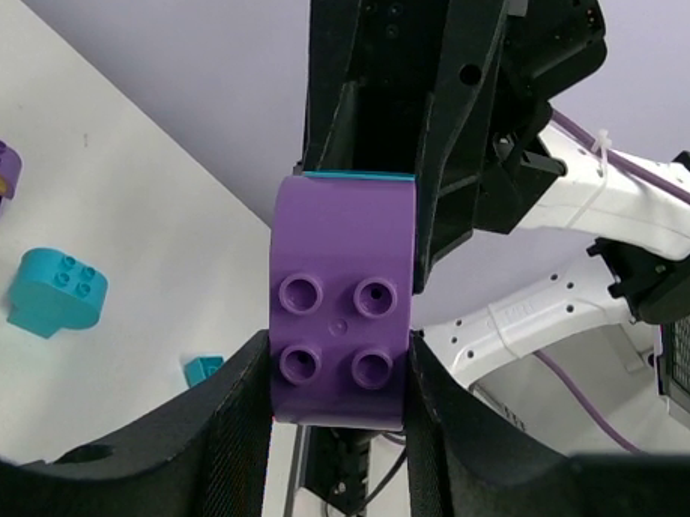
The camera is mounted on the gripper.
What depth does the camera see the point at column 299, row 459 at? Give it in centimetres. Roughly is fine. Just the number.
59
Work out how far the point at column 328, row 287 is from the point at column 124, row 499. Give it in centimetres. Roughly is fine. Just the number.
8
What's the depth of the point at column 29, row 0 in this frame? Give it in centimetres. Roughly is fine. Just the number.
67
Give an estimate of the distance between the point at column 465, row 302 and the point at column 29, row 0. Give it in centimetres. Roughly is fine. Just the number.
70
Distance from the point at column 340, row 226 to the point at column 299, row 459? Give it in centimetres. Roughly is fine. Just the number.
51
